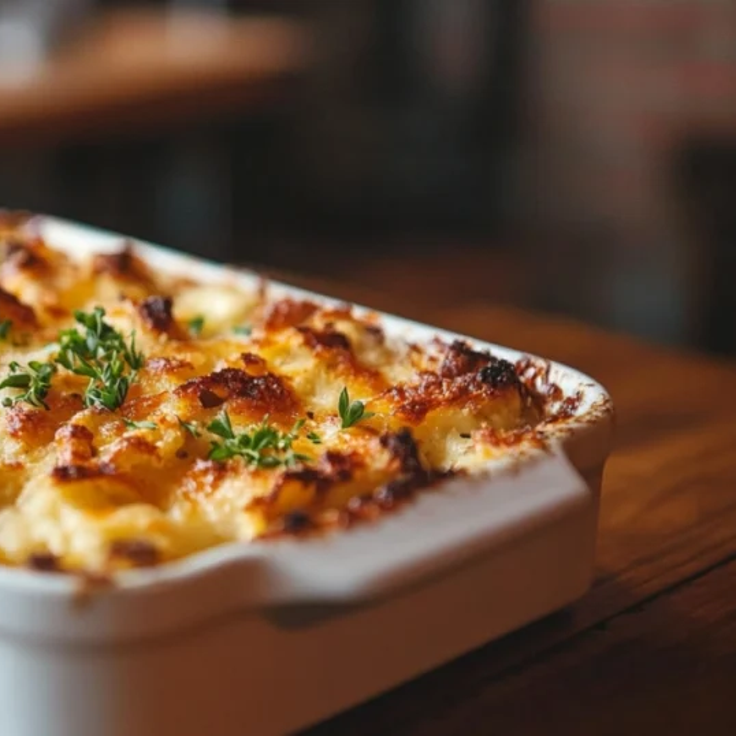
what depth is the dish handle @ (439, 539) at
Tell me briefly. The dish handle @ (439, 539) sits about 21.5 in away.
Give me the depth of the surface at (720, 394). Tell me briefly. Looks like 31.7 in.
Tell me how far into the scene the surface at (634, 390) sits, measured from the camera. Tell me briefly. The camera is 32.0 in from the surface at (634, 390).
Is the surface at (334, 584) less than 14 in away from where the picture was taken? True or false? false
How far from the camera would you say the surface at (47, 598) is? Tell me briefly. Close to 20.4 in.
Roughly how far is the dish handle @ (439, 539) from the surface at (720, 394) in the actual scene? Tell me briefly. Somewhere around 11.7 in.
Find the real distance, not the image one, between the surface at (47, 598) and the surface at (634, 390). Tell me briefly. Straight line: 14.4 in.
